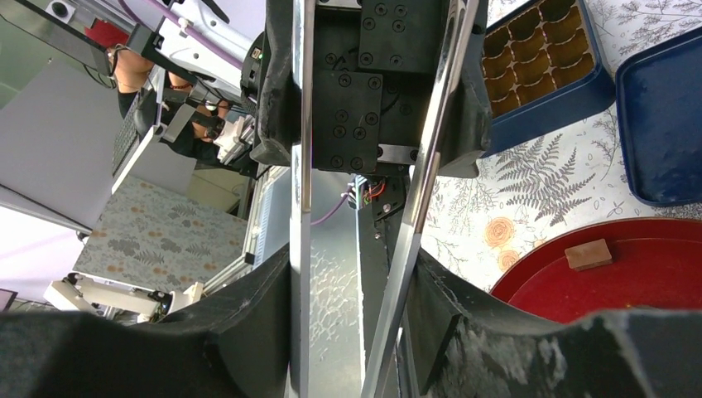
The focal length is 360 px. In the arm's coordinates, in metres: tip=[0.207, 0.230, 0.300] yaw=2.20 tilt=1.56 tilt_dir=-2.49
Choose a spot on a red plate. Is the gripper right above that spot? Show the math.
Red plate: at (651, 278)
Where the gripper would land: (596, 370)
Error right in the picture ~ 0.069 m
Error up in the picture ~ 0.061 m
Picture right, in the arm's axes = (cos(yaw), sin(yaw)) = (cos(2.20), sin(2.20)) = (-0.589, 0.808)
Picture up, in the arm's axes = (-sin(yaw), cos(yaw)) = (-0.808, -0.589)
Move = error right * picture right + error up * picture up = 0.069 * (-0.589, 0.808) + 0.061 * (-0.808, -0.589) = (-0.090, 0.020) m
Target = tip + move = (0.207, 0.230) + (-0.090, 0.020) = (0.117, 0.250) m
Distance to move = sqrt((-0.090)**2 + 0.020**2) = 0.092 m
Lined up (within 0.02 m)? 0.092 >= 0.02, so no
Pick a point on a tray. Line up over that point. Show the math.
Tray: at (659, 80)
Where the gripper would land: (596, 370)
Error right in the picture ~ 0.163 m
Error up in the picture ~ 0.254 m
Picture right, in the arm's axes = (cos(yaw), sin(yaw)) = (cos(2.20), sin(2.20)) = (-0.589, 0.808)
Picture up, in the arm's axes = (-sin(yaw), cos(yaw)) = (-0.808, -0.589)
Move = error right * picture right + error up * picture up = 0.163 * (-0.589, 0.808) + 0.254 * (-0.808, -0.589) = (-0.301, -0.018) m
Target = tip + move = (0.207, 0.230) + (-0.301, -0.018) = (-0.094, 0.212) m
Distance to move = sqrt((-0.301)**2 + (-0.018)**2) = 0.302 m
Already lined up (within 0.02 m)? 0.302 >= 0.02, so no
